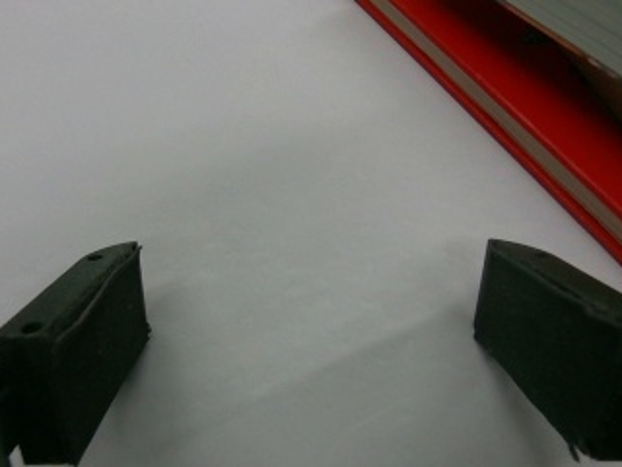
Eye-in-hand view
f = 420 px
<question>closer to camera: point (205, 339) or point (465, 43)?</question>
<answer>point (205, 339)</answer>
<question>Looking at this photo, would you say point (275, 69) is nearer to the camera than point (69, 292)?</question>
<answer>no</answer>
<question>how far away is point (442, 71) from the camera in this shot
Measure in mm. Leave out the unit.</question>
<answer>141</answer>
